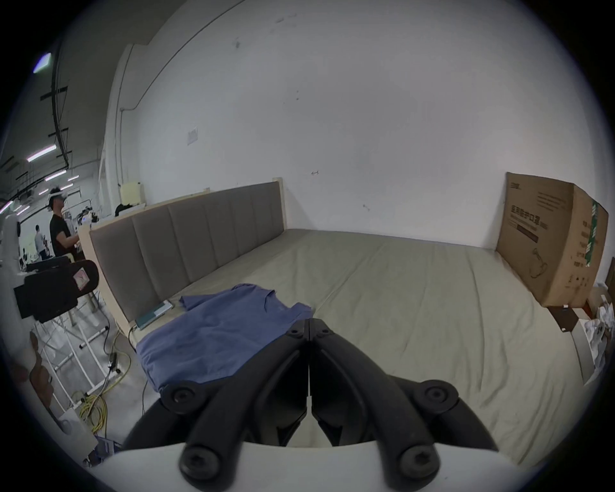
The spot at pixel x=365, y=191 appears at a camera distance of 103.1 cm.
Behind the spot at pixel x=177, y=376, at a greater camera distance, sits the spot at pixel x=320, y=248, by 66.5 cm.
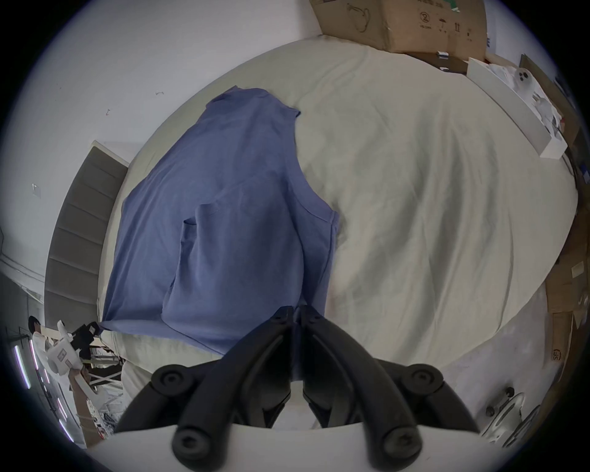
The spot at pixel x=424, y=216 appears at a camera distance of 12.7 cm.
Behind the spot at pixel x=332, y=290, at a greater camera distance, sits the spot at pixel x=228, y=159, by 10.8 cm.
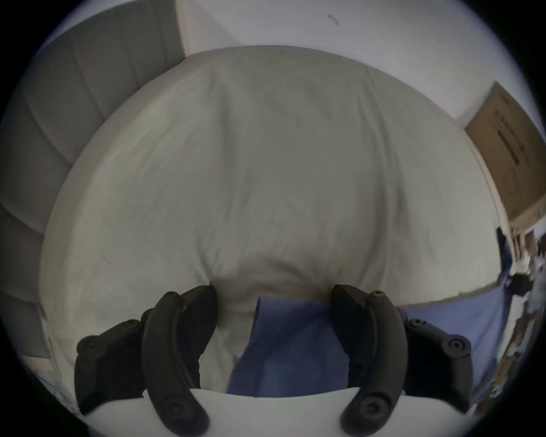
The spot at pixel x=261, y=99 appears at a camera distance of 15.7 cm.
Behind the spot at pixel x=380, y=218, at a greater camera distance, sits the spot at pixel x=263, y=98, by 5.2 cm.
